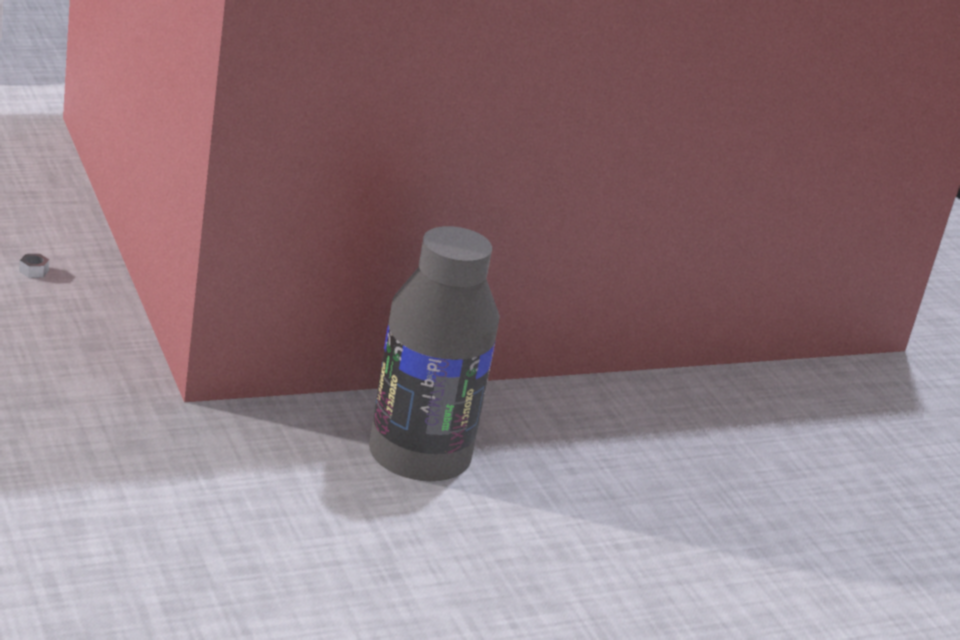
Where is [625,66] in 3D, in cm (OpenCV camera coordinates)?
(6.6, -11.6, 85.4)

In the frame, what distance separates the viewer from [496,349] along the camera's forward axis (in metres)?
0.915

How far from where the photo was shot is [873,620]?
80.7cm

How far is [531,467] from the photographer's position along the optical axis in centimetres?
86.5

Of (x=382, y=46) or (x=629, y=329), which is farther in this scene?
(x=629, y=329)

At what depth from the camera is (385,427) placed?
2.745ft

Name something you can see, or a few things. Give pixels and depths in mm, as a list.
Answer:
- bottle [436, 360]: 809 mm

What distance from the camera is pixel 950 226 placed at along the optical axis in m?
1.169

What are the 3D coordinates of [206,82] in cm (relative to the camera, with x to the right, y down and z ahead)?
(-11.6, -10.1, 79.8)

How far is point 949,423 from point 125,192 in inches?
17.21

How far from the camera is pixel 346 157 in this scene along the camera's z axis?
2.710 ft

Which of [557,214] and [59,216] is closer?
[557,214]

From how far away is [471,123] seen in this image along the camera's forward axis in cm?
84.0

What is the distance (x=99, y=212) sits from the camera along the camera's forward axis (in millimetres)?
1006

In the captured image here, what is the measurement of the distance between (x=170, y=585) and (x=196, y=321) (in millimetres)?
140

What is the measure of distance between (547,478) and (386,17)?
8.75 inches

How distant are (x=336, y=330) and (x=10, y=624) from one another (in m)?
0.224
